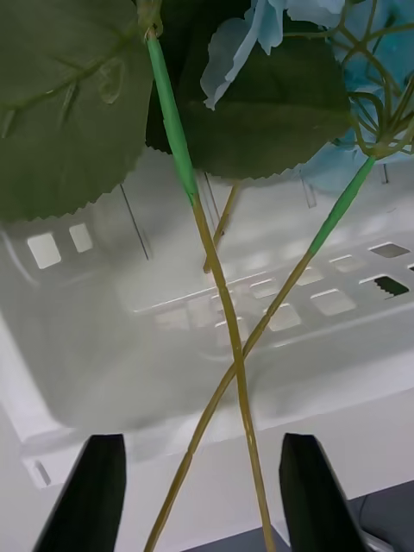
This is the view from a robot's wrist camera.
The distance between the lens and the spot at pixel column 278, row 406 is 0.125 m.
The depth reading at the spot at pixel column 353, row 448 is 0.270 m.
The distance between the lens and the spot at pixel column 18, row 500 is 0.278 m.
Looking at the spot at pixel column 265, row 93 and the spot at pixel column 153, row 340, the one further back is the spot at pixel column 153, row 340.
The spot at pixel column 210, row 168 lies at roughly 0.169 m from the camera.
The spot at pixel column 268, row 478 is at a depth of 0.276 m.
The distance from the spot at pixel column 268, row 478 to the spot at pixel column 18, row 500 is 0.208 m.
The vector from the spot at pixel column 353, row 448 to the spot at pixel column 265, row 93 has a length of 0.268 m.
